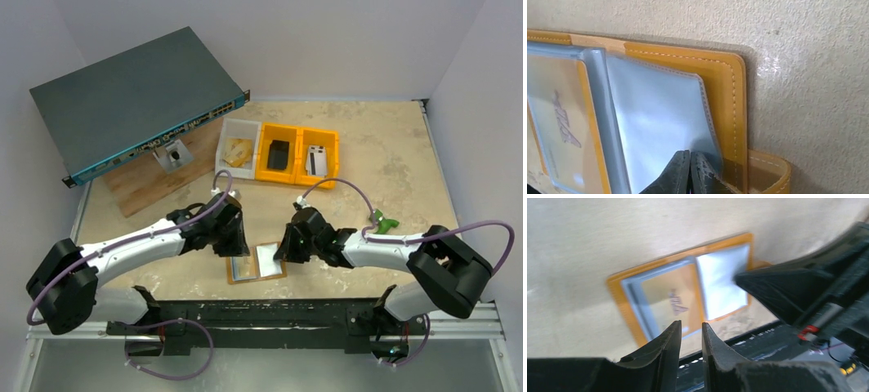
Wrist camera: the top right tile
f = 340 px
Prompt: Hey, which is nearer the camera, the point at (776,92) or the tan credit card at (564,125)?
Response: point at (776,92)

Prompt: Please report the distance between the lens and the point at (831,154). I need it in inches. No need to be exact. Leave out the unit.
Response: 5

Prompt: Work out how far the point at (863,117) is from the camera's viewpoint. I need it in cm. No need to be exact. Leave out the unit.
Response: 11

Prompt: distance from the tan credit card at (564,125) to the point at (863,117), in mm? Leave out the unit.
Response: 152

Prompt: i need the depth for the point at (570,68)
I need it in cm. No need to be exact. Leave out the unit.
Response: 17

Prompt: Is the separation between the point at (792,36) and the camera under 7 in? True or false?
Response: true

